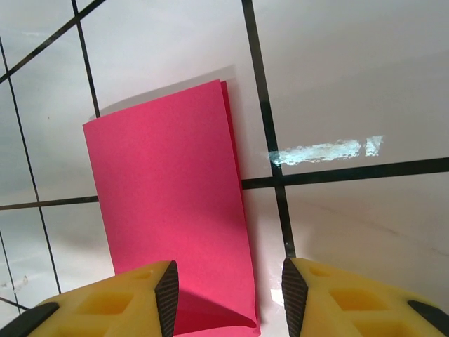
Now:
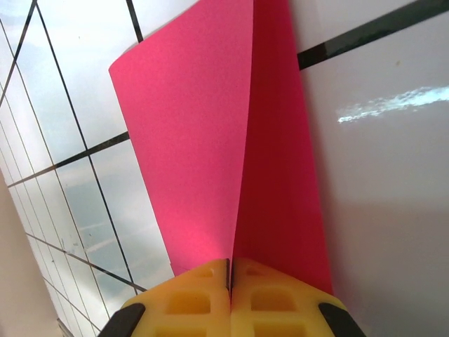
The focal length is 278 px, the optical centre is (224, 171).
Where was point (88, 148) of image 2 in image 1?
[40, 200]
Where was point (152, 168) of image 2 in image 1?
[103, 230]
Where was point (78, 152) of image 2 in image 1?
[27, 202]
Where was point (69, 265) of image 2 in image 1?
out of view
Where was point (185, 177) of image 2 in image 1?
[130, 243]
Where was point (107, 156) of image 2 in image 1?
[60, 212]
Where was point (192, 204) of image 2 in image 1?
[133, 264]
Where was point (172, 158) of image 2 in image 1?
[120, 227]
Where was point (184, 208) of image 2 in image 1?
[127, 265]
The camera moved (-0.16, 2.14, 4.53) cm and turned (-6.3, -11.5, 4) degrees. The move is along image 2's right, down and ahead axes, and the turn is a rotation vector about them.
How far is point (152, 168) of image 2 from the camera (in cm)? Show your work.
Same point in image 1: (103, 230)
Lens distortion: small
With the camera's turn undone = (103, 230) rotated by (6.3, 11.5, -4) degrees = (169, 202)
Disparity in y = 202 - 168 = 34 px
Pixels from centre = 202 - 171 = 31 px
Depth = (focal length * move down - pixels from centre * move ahead) / disparity = (278 * 2.14 - 31 * 4.53) / 34 = (594.92 - 140.43) / 34 = 454.49 / 34 = 13.4 cm
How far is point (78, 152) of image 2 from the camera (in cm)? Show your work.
Same point in image 1: (27, 202)
Lens distortion: small
With the camera's turn undone = (27, 202) rotated by (6.3, 11.5, -4) degrees = (104, 180)
Disparity in y = 180 - 152 = 28 px
Pixels from centre = 180 - 171 = 9 px
Depth = (focal length * move down - pixels from centre * move ahead) / disparity = (278 * 2.14 - 9 * 4.53) / 28 = (594.92 - 40.77) / 28 = 554.15 / 28 = 19.8 cm
